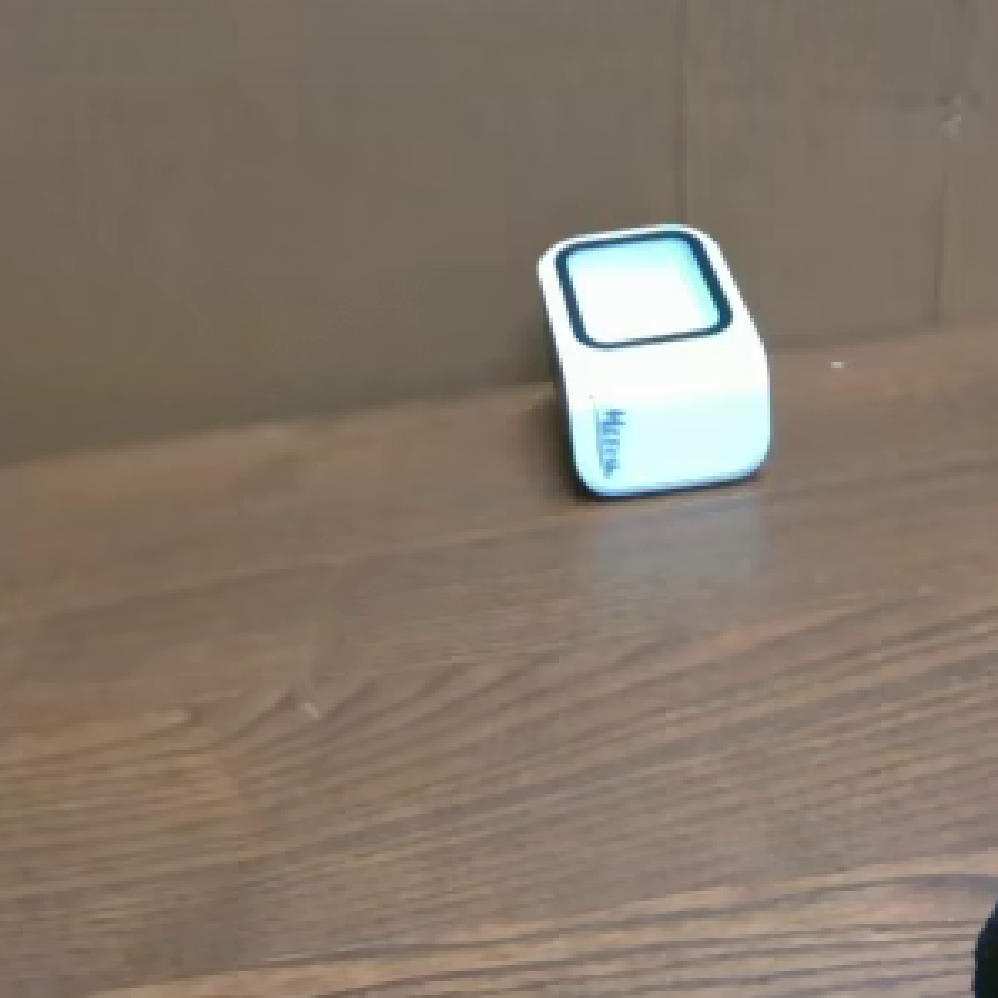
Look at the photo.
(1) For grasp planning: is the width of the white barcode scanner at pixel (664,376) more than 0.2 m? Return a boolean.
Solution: False
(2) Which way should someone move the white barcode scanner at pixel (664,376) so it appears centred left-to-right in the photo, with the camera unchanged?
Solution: Left.
